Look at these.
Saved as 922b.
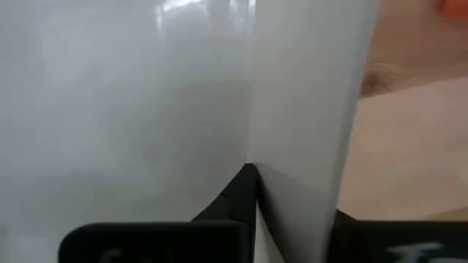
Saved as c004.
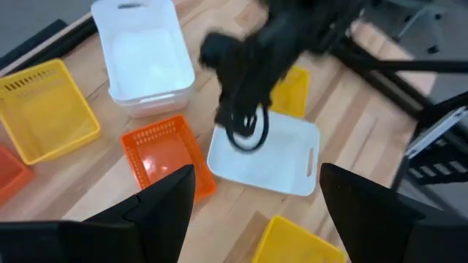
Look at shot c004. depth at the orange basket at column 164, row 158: 453 millimetres
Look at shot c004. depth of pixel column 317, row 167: 522 millimetres
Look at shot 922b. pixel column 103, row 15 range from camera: 100 millimetres
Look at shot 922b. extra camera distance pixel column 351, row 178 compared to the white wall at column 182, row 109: 27 millimetres
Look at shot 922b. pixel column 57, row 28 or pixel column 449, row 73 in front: pixel column 57, row 28
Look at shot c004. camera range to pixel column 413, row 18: 1981 millimetres
